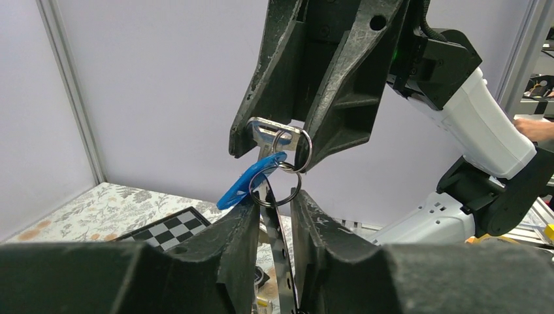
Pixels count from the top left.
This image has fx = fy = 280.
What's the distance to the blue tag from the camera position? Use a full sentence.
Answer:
The z-distance from the camera to the blue tag is 12.8 cm.
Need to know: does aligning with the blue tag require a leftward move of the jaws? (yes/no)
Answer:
Yes
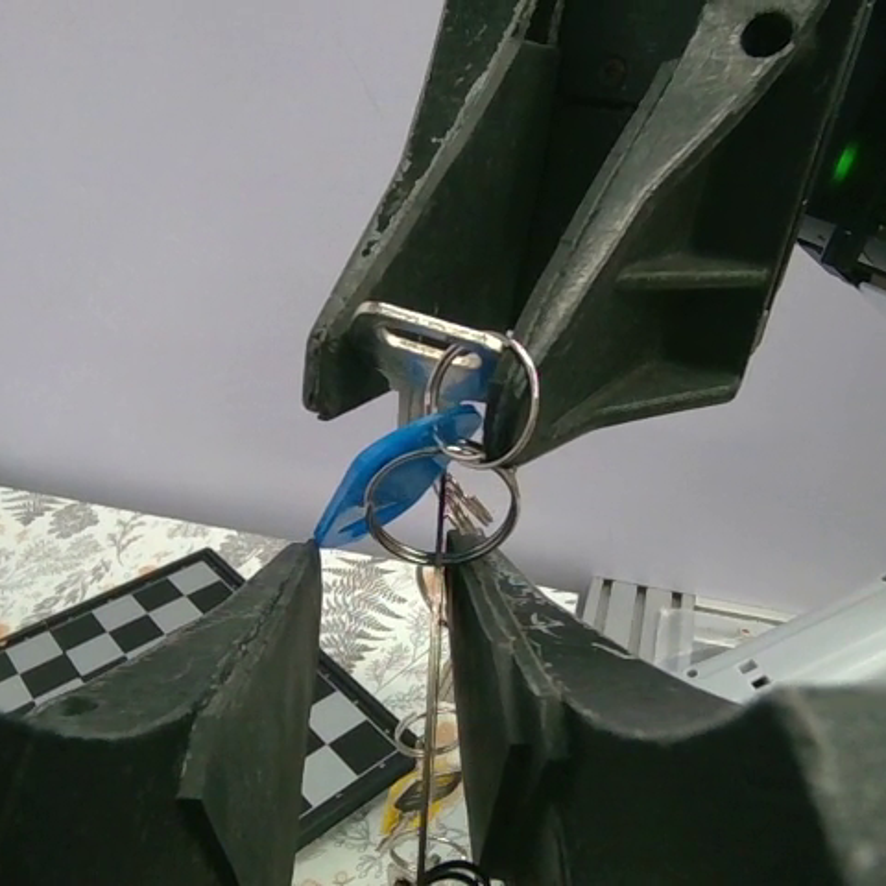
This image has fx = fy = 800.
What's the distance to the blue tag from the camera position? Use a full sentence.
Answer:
The z-distance from the camera to the blue tag is 10.8 cm.
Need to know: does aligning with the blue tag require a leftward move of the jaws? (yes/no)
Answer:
No
